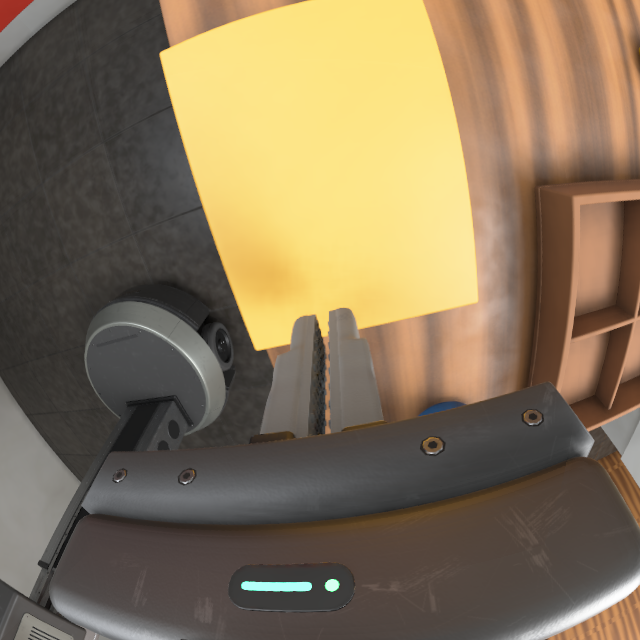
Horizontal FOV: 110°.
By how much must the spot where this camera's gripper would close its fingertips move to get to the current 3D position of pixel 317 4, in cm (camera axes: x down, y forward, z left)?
(-16.0, -4.2, 0.5)

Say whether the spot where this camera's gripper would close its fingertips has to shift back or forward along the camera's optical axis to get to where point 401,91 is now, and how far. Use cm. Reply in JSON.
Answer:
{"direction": "back", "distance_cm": 2.0}

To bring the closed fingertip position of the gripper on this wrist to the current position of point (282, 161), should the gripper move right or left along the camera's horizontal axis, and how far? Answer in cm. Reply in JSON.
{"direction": "left", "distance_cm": 2.2}

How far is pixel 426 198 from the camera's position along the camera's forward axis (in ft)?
0.517

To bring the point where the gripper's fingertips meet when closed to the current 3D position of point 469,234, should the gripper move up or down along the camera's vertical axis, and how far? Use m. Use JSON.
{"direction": "up", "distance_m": 0.052}

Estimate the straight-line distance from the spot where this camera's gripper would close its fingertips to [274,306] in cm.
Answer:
4.7

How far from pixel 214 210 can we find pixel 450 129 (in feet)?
0.424

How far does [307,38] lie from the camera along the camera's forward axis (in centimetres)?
12.0

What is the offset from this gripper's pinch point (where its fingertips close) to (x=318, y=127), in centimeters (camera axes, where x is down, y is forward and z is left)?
(-9.8, -1.0, 0.4)

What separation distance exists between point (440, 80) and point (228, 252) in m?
0.145

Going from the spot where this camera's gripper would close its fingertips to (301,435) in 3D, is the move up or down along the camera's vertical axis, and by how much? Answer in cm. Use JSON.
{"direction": "down", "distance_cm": 2.6}

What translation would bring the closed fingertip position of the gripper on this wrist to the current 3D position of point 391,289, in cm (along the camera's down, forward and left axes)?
(-2.2, 2.9, -3.6)

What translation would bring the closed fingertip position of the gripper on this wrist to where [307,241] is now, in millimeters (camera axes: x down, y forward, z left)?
(-46, 17, 10)

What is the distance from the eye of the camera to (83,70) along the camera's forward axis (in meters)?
0.704

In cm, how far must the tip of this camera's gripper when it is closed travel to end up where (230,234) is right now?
7.3

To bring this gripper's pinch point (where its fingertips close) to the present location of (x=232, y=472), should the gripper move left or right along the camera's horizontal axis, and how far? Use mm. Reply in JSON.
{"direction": "left", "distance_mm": 21}

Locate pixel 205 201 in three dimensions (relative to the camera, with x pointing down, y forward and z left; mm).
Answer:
(-62, 160, 60)

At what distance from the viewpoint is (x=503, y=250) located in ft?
0.789

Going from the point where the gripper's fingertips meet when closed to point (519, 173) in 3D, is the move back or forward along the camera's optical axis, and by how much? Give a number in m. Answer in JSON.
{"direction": "forward", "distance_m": 0.058}

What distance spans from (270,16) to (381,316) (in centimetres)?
17.6
